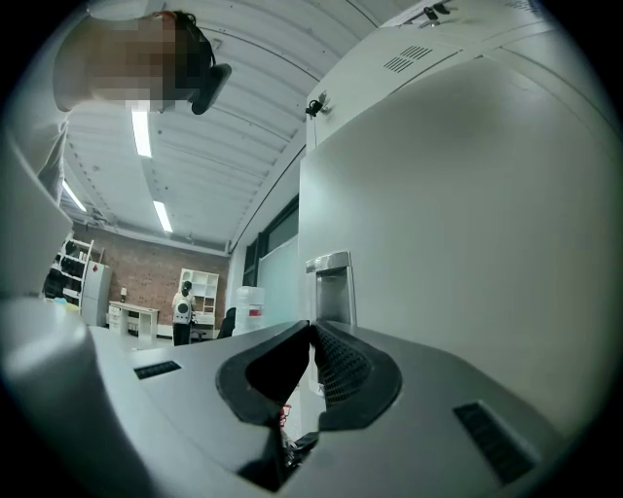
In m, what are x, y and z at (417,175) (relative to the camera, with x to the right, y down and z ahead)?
(0.081, -0.056, 0.093)

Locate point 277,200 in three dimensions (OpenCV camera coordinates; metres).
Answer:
(-0.501, -0.680, 2.069)

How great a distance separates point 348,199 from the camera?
0.12 m

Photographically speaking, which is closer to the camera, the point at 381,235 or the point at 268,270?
the point at 381,235

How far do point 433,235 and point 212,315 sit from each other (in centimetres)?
449.0

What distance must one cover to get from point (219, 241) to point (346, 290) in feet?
14.85

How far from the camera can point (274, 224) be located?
100.53 inches

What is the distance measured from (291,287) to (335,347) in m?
1.65

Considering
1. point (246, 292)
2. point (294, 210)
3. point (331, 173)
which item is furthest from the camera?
point (294, 210)

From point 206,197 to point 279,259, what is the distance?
172.7 centimetres

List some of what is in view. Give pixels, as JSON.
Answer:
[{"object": "person", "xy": [181, 309]}, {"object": "door", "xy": [468, 225]}]

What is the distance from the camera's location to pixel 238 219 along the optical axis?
2909 millimetres

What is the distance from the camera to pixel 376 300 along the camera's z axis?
0.10 meters

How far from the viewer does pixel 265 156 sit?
1.63 metres

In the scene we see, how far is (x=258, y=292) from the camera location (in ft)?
4.19

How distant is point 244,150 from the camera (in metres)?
1.51

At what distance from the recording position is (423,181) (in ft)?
0.29

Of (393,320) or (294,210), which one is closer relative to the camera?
(393,320)
